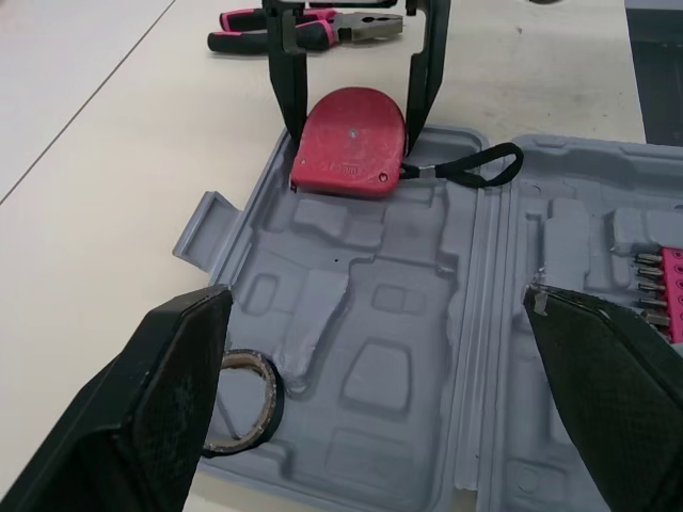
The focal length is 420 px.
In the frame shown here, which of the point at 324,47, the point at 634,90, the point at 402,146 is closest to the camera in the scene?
the point at 402,146

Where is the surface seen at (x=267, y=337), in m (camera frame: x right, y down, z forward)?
(-0.033, 0.037, 0.190)

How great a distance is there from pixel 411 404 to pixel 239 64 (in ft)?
0.95

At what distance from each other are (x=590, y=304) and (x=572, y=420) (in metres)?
0.02

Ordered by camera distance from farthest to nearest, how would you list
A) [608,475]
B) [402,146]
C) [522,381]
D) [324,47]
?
[324,47]
[402,146]
[522,381]
[608,475]

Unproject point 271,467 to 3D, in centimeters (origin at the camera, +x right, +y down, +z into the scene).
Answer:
(-2.6, 7.9, 15.6)

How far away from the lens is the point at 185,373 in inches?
2.77

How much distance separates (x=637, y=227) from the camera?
0.625 feet

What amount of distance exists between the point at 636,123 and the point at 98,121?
1.201 feet

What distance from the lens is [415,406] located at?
168 mm

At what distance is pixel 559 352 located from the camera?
0.09 metres

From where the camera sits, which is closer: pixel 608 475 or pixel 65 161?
pixel 608 475

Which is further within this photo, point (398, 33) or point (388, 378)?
point (398, 33)

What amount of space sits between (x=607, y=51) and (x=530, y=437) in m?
0.27

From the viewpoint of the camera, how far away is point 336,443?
0.17 metres

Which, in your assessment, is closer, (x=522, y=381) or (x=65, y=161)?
(x=522, y=381)

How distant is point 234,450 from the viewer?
0.16 metres

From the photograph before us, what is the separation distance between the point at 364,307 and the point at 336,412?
48mm

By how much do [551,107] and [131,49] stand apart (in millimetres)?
349

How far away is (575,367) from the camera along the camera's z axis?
0.08 m

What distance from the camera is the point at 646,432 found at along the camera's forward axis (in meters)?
0.06

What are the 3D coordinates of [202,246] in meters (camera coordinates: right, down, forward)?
(-0.068, -0.004, 0.206)

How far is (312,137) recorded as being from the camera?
22.7 centimetres
